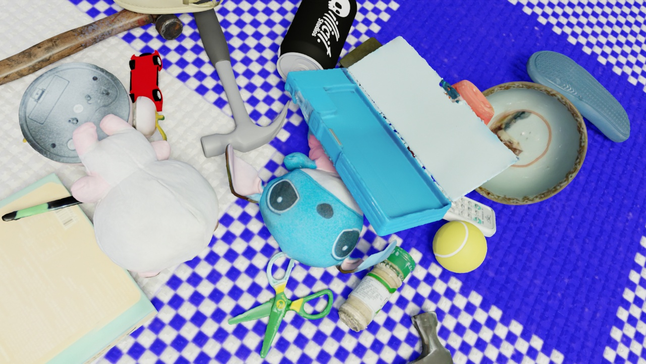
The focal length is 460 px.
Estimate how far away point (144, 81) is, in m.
0.59
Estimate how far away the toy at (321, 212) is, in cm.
55.9
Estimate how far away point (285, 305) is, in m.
0.53
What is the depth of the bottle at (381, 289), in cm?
55.1
